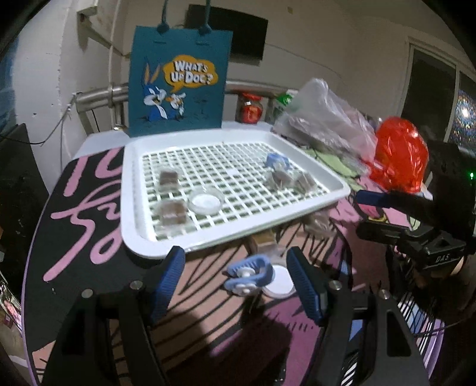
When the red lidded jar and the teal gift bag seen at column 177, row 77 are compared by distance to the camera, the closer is the teal gift bag.
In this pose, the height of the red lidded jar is 90 mm.
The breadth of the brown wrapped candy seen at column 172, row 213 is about 28 mm.
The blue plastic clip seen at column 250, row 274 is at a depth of 146 mm.
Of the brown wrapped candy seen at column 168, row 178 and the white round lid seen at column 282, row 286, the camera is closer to the white round lid.
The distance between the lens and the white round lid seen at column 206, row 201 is 215 mm.
